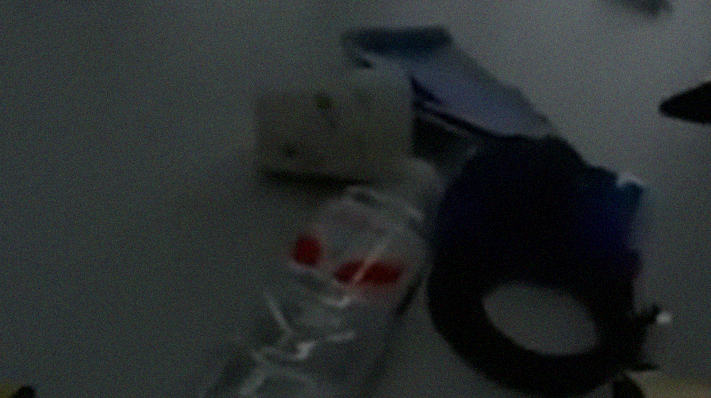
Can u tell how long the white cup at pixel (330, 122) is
82 mm
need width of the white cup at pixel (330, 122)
58 mm
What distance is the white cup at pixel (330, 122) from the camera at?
317 mm
